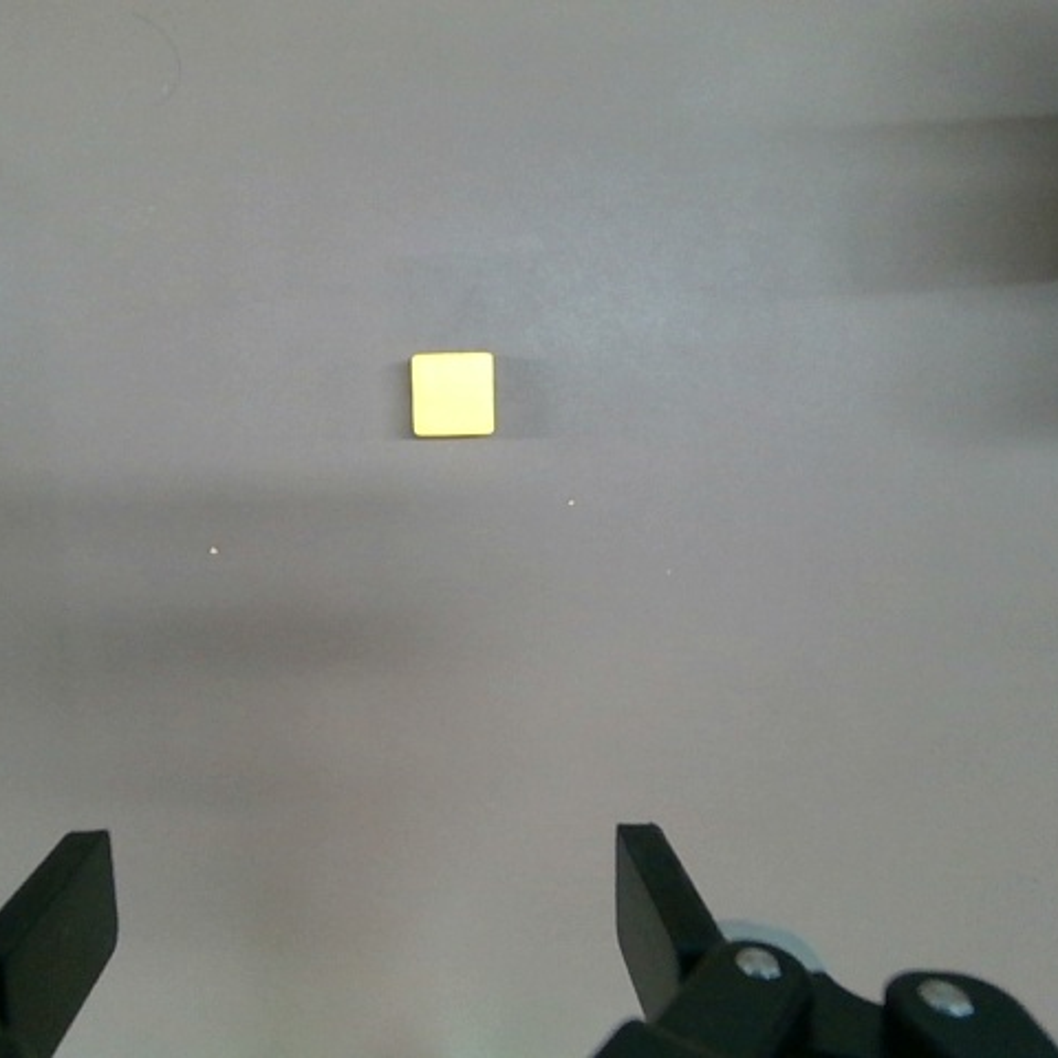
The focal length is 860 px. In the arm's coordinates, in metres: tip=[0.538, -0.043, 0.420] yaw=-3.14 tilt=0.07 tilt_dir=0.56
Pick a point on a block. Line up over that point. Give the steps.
Block: at (455, 395)
Where the gripper would land: (438, 523)
Error right in the picture ≈ 0.012 m
Error up in the picture ≈ 0.086 m
Picture right, in the arm's axes = (cos(yaw), sin(yaw)) = (cos(-3.14), sin(-3.14)) = (-1.000, -0.002)
Picture up, in the arm's axes = (-sin(yaw), cos(yaw)) = (0.002, -1.000)
Move = error right × picture right + error up × picture up = 0.012 × (-1.000, -0.002) + 0.086 × (0.002, -1.000) = (-0.012, -0.086) m
Goal = tip + move = (0.538, -0.043) + (-0.012, -0.086) = (0.526, -0.129) m
Distance to move = √((-0.012)² + (-0.086)²) = 0.087 m
Lined up before the move (within 0.02 m)? 0.087 ≥ 0.02, so no
